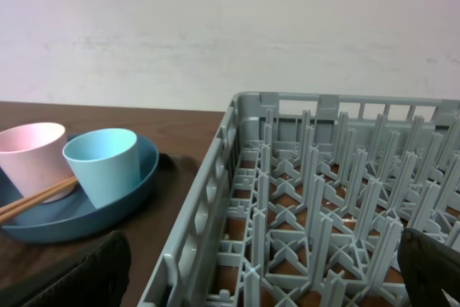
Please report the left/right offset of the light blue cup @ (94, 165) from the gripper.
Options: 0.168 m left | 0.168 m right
0.168 m left
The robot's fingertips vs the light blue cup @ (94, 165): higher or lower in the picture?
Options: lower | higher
lower
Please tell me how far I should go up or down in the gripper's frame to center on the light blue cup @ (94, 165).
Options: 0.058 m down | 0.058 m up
0.058 m down
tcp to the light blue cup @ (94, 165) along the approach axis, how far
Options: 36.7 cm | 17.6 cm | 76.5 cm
17.6 cm
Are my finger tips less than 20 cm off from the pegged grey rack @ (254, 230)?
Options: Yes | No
Yes
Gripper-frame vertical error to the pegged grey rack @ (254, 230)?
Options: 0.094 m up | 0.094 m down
0.094 m down
